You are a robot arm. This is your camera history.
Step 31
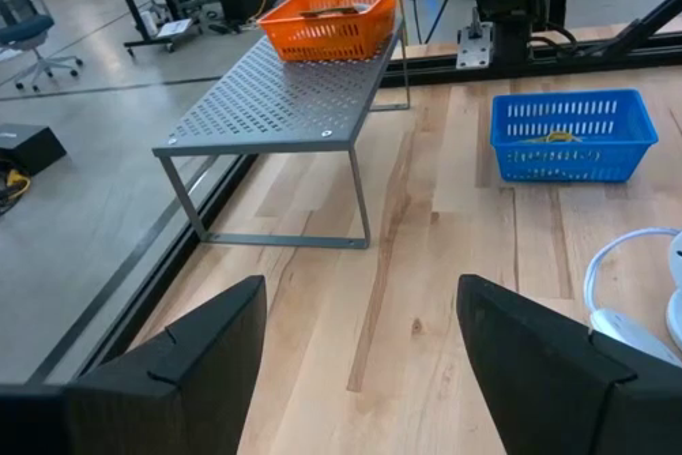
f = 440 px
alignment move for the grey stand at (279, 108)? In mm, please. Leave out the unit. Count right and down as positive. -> [-59, -1]
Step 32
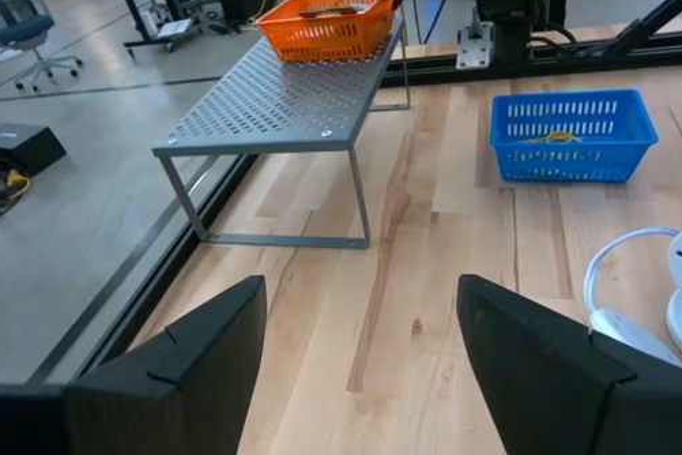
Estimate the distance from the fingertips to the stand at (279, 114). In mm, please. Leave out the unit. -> 367
